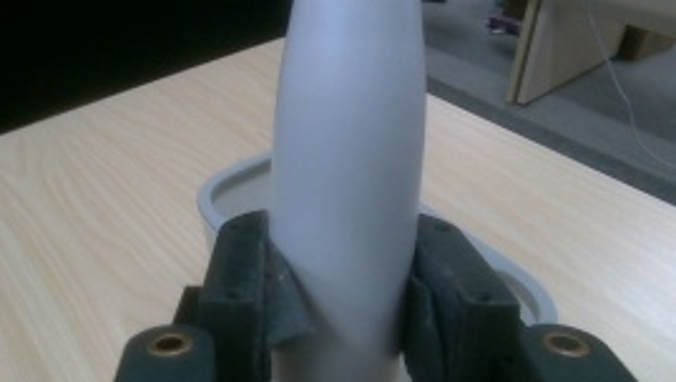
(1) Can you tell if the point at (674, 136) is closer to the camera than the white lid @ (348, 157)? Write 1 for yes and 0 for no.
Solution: 0
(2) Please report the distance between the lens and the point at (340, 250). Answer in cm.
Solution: It's 8.5 centimeters away.
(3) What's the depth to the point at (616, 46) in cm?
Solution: It's 209.2 centimeters away.
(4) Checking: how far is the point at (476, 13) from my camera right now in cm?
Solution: 245.7 centimeters or so.
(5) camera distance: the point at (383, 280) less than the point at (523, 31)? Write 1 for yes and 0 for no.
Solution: 1
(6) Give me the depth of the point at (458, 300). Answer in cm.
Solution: That's 7.7 centimeters.
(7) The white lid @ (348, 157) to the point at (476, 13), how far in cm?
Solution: Estimated: 255.9 centimeters.
